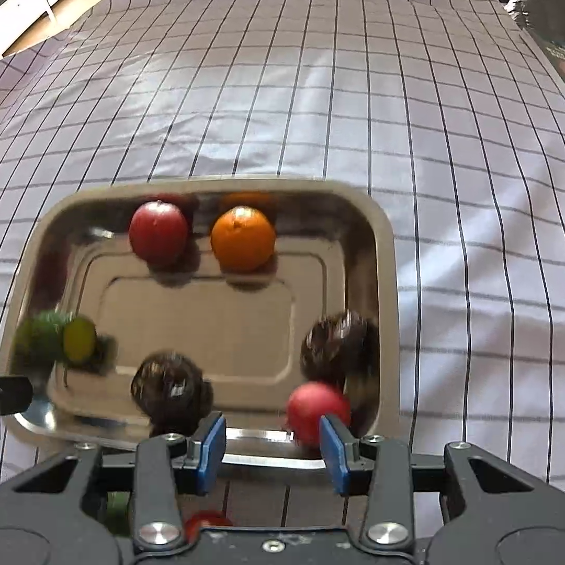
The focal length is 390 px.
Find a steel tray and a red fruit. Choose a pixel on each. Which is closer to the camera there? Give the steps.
Steel tray: at (244, 328), depth ≈ 25.2 cm
Red fruit: at (314, 399), depth ≈ 20.3 cm
Comparison: 20.3 < 25.2
Answer: red fruit
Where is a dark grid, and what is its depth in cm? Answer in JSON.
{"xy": [398, 97], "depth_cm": 31.5}
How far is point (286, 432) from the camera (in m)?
0.23
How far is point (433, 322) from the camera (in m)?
0.24
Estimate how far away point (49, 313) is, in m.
0.24
